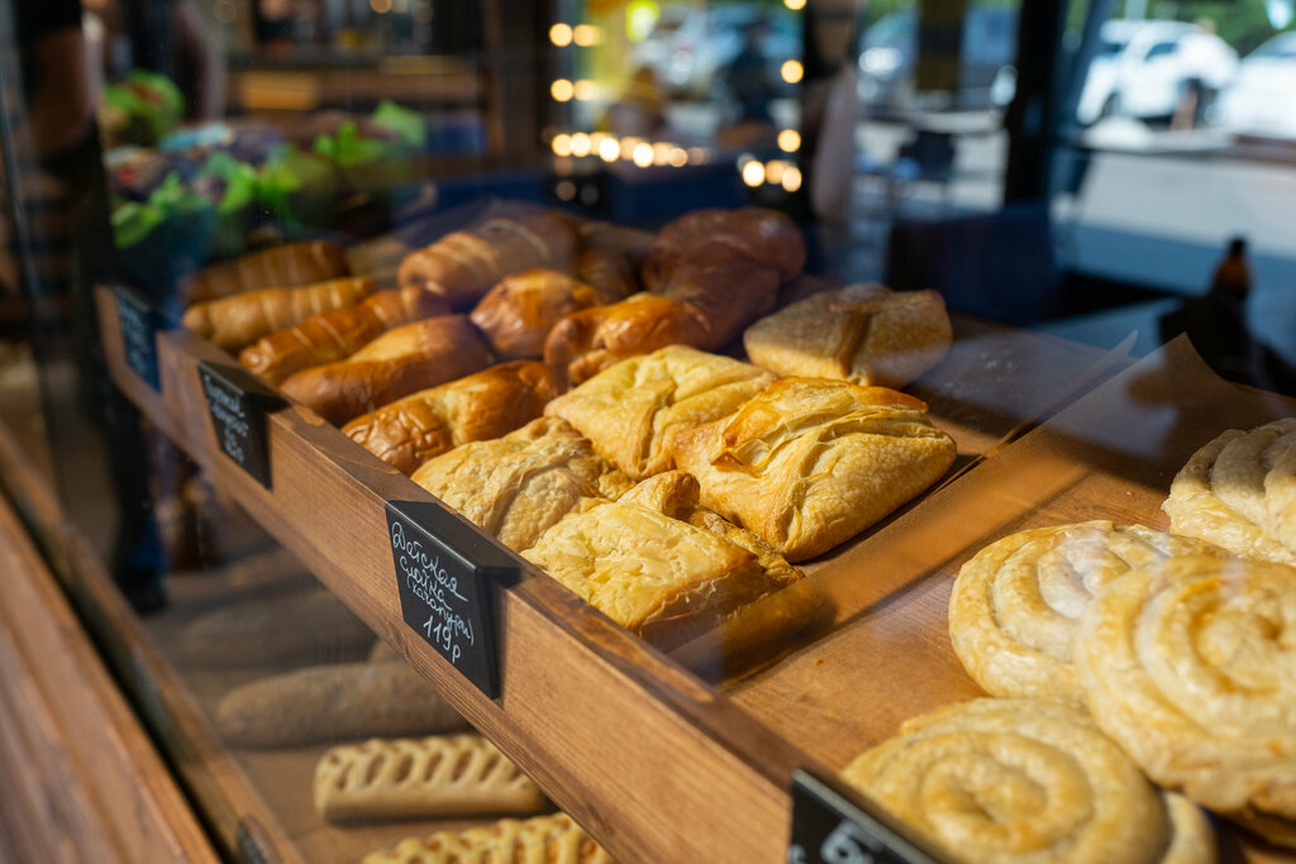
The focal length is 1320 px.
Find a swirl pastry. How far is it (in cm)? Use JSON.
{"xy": [1043, 601], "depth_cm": 51.1}
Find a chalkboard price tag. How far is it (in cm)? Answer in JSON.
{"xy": [448, 587], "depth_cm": 57.6}
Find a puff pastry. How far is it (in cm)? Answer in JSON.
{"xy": [814, 461], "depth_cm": 63.1}
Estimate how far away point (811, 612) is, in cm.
56.6
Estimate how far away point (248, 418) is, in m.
0.76
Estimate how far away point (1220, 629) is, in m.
0.45
